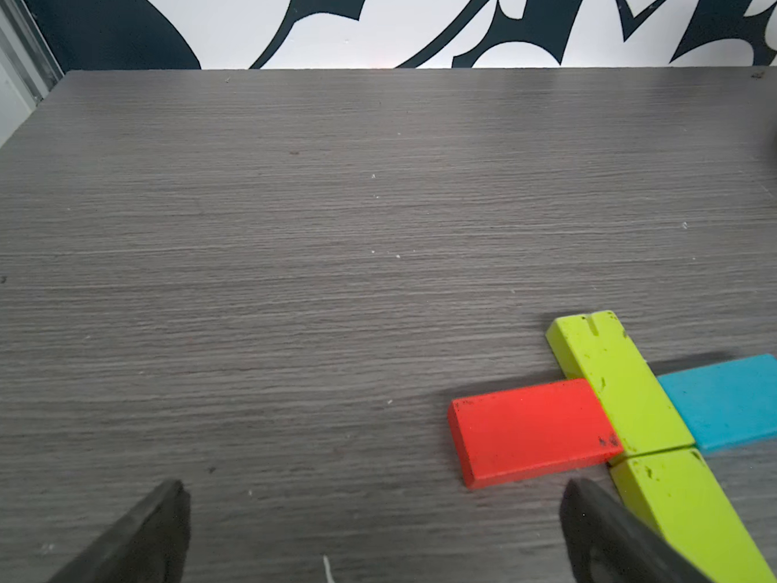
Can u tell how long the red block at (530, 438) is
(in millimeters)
65
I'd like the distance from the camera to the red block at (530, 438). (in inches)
6.0
